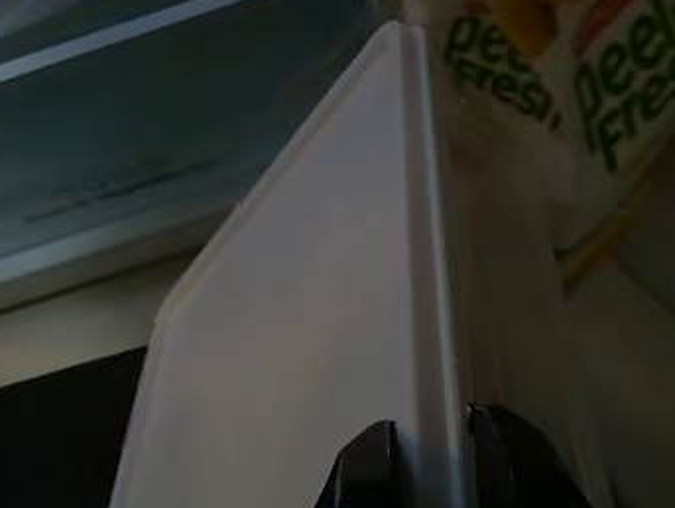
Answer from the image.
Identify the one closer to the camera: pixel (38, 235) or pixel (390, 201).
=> Pixel (390, 201)
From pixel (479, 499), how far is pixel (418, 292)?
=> 4.0 cm
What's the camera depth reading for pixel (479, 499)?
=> 9.6 cm
